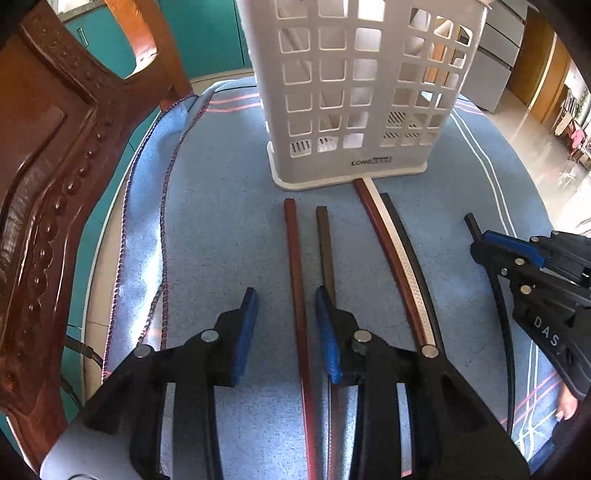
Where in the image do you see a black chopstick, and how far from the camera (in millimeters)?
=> x=413, y=258, 146 mm
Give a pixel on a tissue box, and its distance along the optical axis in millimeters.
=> I'd need a view that shows the tissue box, and this one doesn't.
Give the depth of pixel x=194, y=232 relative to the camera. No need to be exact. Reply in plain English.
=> It's roughly 163 mm from the lens.
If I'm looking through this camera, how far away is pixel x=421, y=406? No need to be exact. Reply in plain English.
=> I'd say 46 mm.
